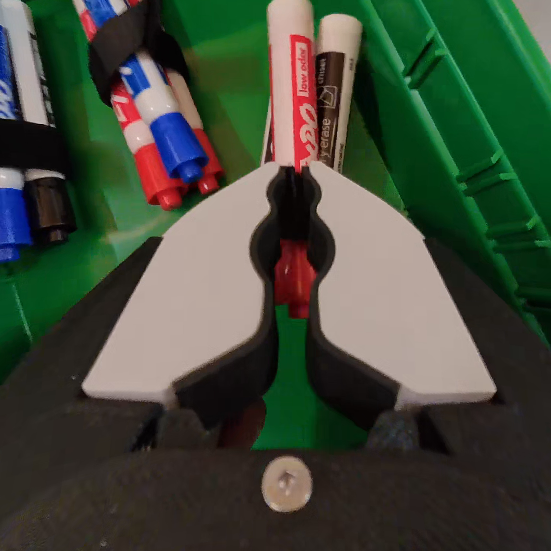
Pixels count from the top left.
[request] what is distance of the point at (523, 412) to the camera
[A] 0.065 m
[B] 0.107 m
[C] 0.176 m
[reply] [A]
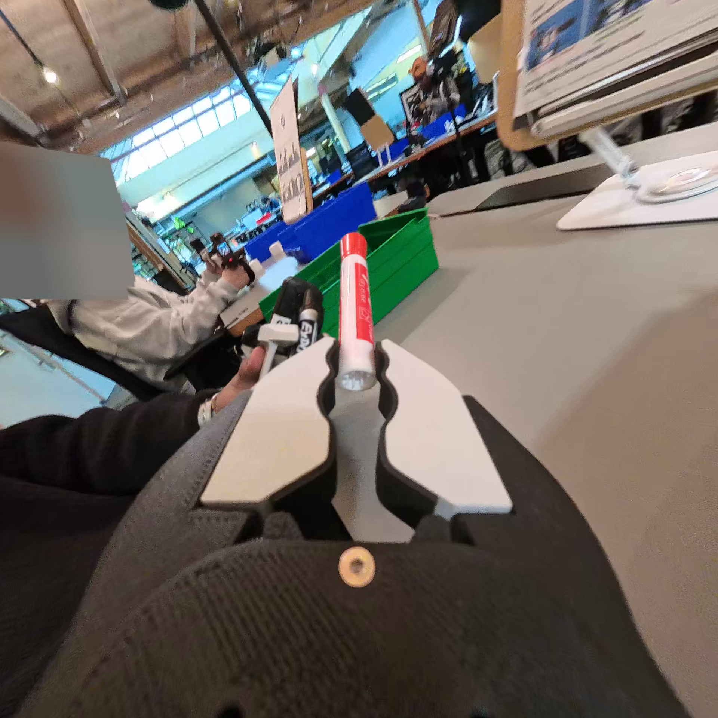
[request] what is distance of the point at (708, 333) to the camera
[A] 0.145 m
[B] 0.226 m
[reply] [B]
